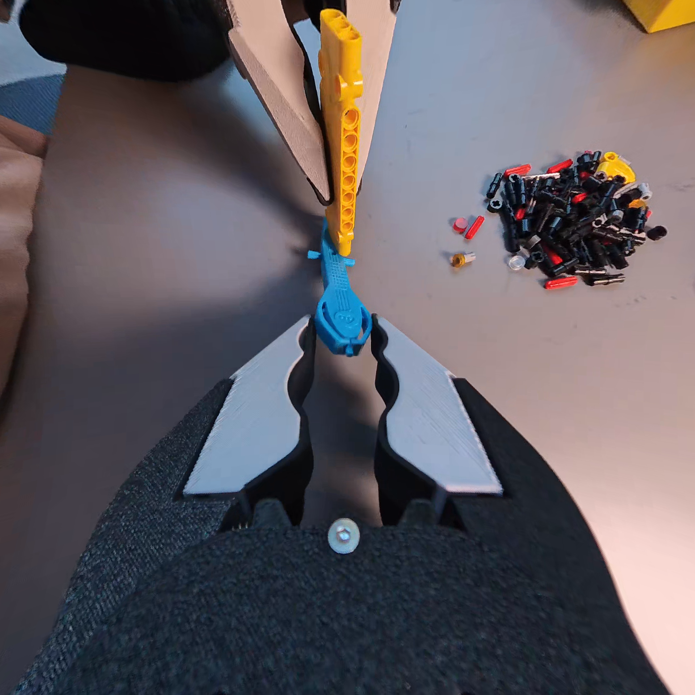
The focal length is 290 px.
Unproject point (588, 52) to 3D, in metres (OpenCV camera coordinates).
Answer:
(0.174, -0.213, 0.211)

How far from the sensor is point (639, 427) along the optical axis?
5.69 inches

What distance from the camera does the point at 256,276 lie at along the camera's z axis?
0.179m

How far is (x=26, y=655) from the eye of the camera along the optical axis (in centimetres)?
13.3

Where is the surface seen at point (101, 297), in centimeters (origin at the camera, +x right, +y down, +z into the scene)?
(-15.2, -3.1, 18.1)

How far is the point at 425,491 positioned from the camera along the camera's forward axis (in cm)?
6.5

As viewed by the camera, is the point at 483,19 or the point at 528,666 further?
the point at 483,19

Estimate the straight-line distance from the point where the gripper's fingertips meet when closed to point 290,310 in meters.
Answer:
0.040

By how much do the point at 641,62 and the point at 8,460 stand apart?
473 mm

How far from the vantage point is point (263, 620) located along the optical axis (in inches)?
1.66

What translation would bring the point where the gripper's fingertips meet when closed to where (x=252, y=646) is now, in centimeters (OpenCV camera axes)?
(-1.3, 5.5, -11.3)

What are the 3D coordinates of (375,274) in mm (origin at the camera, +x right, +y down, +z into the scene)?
(17, -44, 175)

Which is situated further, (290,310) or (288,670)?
(290,310)

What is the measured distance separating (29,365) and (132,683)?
211 millimetres

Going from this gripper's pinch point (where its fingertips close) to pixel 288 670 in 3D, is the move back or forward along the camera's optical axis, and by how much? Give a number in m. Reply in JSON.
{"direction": "back", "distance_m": 0.115}

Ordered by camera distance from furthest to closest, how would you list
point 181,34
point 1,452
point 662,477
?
point 181,34 > point 1,452 > point 662,477

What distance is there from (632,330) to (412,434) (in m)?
0.163

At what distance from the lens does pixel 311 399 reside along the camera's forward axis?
15.7cm

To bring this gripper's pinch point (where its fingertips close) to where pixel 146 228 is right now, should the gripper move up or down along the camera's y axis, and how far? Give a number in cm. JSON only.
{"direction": "up", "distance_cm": 6.4}

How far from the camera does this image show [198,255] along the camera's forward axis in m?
0.185

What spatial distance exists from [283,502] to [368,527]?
2.9cm

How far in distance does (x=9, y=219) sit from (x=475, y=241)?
0.275 metres

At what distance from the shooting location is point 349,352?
0.124 meters

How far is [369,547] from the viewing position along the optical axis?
0.050 meters

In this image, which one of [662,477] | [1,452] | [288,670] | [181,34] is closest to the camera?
[288,670]

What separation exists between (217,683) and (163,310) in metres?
0.180

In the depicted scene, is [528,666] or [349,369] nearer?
[528,666]
